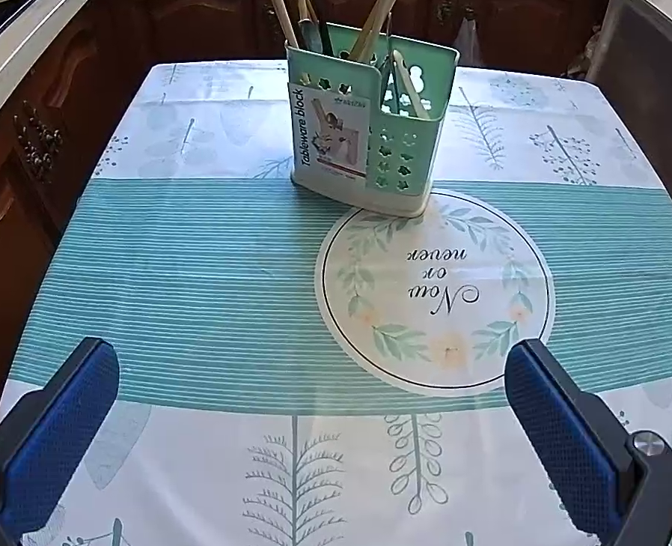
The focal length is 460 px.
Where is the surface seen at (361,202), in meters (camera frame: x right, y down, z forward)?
(0.023, -0.061, 0.398)

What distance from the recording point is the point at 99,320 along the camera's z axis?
1.068 feet

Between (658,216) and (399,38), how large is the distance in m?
0.342

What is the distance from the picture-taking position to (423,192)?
38.6 cm

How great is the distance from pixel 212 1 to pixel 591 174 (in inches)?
28.54

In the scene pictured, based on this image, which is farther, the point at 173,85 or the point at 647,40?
the point at 647,40

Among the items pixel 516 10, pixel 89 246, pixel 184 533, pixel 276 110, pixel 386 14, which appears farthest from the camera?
pixel 516 10

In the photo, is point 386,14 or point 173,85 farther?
point 173,85

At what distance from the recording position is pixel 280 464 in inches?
10.84

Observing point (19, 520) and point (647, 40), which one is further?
point (647, 40)

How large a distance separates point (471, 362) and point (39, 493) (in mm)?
297

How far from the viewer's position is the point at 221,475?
0.268m

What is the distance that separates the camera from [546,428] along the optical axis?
9.3cm

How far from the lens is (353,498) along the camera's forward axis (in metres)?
0.264

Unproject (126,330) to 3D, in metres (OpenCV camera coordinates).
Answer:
(-0.158, 0.047, 0.323)

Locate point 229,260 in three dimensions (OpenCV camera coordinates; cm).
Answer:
(-8.6, -0.9, 36.6)

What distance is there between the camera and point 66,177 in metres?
0.606

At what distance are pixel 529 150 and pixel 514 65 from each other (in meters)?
0.585

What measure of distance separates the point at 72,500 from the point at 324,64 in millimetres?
356

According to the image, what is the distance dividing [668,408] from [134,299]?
0.440 metres

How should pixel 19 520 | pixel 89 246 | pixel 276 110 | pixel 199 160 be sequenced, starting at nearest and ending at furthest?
pixel 19 520, pixel 89 246, pixel 199 160, pixel 276 110

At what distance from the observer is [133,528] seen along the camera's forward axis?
0.789 ft

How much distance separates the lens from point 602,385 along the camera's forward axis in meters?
0.308
